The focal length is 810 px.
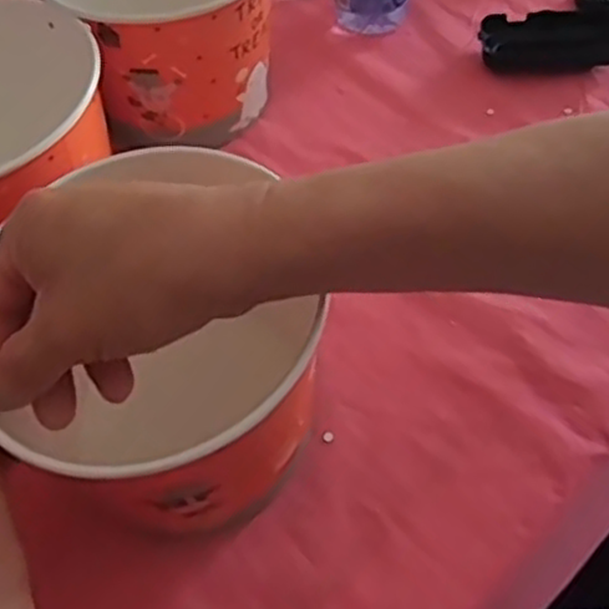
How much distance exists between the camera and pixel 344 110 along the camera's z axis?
0.598 meters

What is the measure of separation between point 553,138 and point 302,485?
236mm

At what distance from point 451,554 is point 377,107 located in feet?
1.028

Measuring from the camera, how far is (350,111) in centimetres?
59.6

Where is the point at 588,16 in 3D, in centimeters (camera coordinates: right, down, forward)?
(22.6, -22.7, 60.7)

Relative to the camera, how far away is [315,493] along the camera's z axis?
17.99 inches

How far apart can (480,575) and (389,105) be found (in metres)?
0.325

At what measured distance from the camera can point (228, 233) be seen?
29.9cm

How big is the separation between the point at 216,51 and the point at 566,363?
28.8 cm

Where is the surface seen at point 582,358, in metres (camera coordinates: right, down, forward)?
(0.162, 0.029, 0.482)

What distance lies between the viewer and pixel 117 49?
0.492 meters

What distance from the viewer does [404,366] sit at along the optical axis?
0.488 meters

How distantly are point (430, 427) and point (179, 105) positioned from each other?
263 mm

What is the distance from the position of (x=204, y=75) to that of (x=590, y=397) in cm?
30.8

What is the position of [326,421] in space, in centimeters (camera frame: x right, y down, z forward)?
(1.3, 6.2, 47.5)

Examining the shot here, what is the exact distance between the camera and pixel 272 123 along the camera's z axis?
0.595 meters

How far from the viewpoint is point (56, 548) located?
17.04 inches

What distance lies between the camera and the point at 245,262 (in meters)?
0.300
